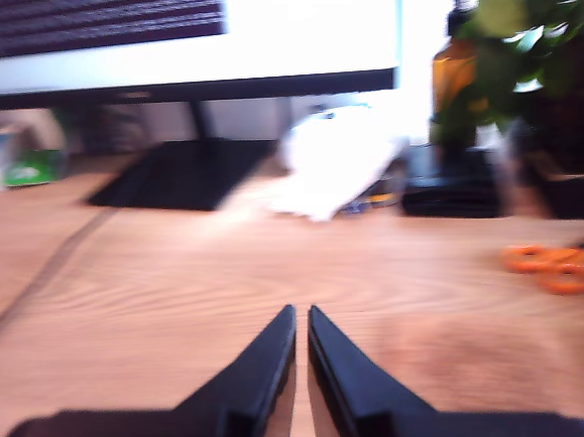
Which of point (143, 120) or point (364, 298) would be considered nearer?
point (364, 298)

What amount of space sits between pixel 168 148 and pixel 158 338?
38.1 cm

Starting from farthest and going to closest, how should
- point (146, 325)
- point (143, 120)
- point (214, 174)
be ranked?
1. point (143, 120)
2. point (214, 174)
3. point (146, 325)

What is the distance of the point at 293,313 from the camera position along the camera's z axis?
12.1 centimetres

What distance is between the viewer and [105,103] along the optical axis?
50.6 centimetres

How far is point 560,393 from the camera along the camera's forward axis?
24.6 cm

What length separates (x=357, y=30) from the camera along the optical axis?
38.5cm

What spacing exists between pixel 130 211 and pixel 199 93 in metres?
0.155

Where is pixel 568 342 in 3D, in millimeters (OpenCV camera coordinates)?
(165, 75, 274)

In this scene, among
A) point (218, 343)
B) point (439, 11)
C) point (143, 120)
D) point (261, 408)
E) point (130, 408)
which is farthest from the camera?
point (143, 120)

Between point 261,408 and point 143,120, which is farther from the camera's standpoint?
point 143,120

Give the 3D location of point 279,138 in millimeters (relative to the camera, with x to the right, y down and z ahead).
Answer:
(-17, -111, 631)

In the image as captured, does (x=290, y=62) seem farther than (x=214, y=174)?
No

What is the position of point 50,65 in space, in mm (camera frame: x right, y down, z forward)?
(-263, -167, 506)

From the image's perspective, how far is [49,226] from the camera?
1.675ft

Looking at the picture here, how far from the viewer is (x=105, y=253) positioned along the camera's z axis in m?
0.442

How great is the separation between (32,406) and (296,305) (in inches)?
7.13

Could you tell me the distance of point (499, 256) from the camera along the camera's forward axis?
353mm

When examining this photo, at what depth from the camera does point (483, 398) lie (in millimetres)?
251

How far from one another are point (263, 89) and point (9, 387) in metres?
0.315

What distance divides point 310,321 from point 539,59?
345mm

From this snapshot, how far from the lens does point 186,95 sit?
467mm

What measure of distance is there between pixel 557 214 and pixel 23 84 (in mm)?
569
